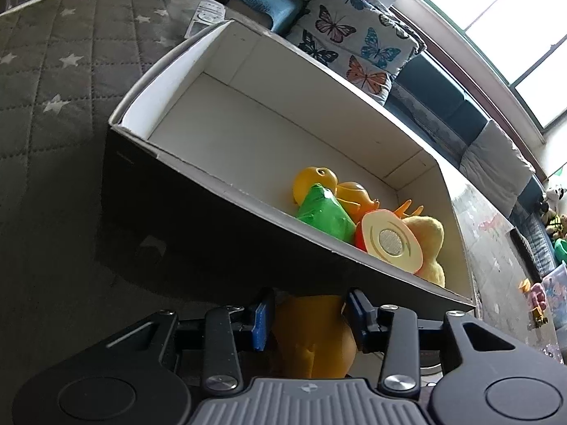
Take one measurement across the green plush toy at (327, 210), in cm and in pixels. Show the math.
Physical span ≈ 4.0 cm
Edges: (304, 199), (354, 224)
Span in pixels = sqrt((354 - 304)^2 + (224 - 199)^2) = 56 px
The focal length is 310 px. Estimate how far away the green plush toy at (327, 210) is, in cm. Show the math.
Depth = focal length * physical span / span in pixels = 310 * 4.0 / 56 = 22.1 cm
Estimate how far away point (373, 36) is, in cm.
129.8
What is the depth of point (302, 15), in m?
1.27
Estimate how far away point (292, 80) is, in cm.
27.2
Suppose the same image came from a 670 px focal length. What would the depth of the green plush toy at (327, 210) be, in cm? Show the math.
Depth = focal length * physical span / span in pixels = 670 * 4.0 / 56 = 47.9 cm
